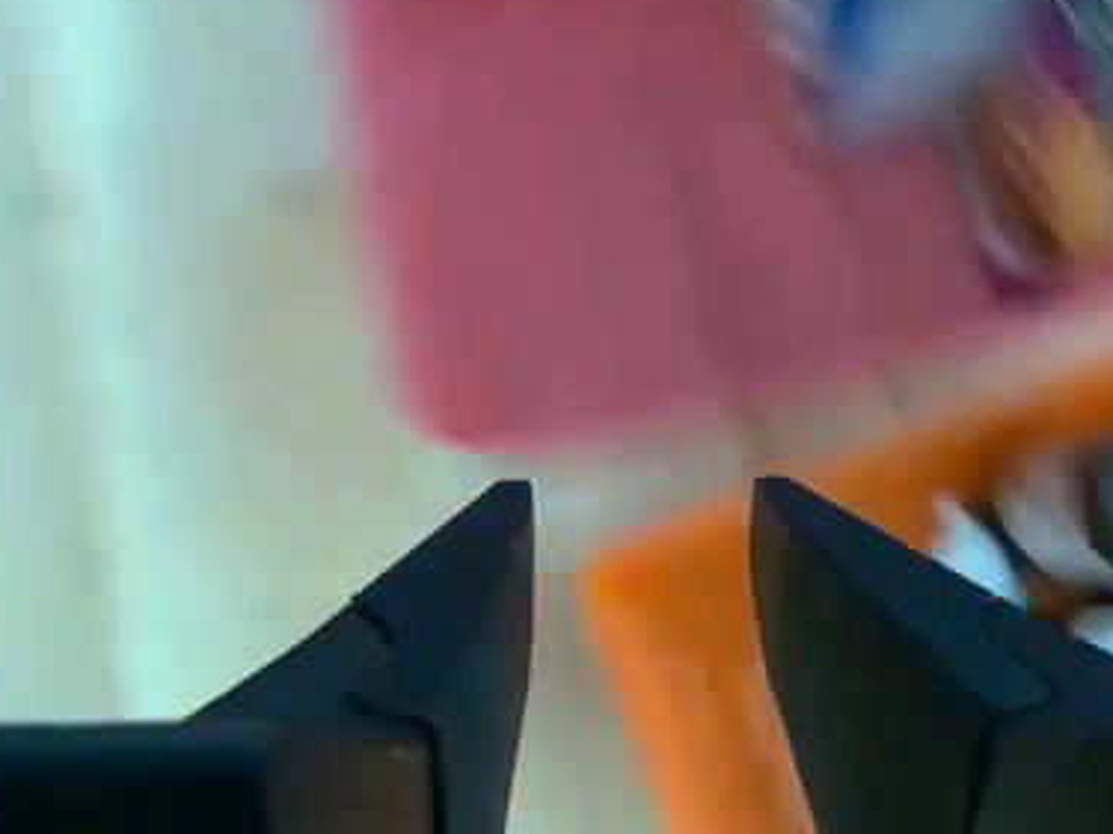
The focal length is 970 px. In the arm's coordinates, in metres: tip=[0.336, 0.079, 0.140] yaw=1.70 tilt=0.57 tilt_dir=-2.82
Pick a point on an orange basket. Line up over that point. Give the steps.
Orange basket: at (666, 592)
Spot straight below the gripper: (677, 542)
Error right in the image ≈ -0.003 m
Error up in the image ≈ -0.011 m
Image right, in the arm's axes = (cos(yaw), sin(yaw)) = (cos(1.70), sin(1.70)) = (-0.129, 0.992)
Image up, in the arm's axes = (-sin(yaw), cos(yaw)) = (-0.992, -0.129)
Move = error right * image right + error up * image up = -0.003 * (-0.129, 0.992) + (-0.011) * (-0.992, -0.129) = (0.011, -0.002) m
Goal = tip + move = (0.336, 0.079) + (0.011, -0.002) = (0.347, 0.077) m
Distance to move = sqrt(0.011^2 + (-0.002)^2) = 0.011 m
Lined up to begin with (within 0.02 m)? 0.011 < 0.02, so yes
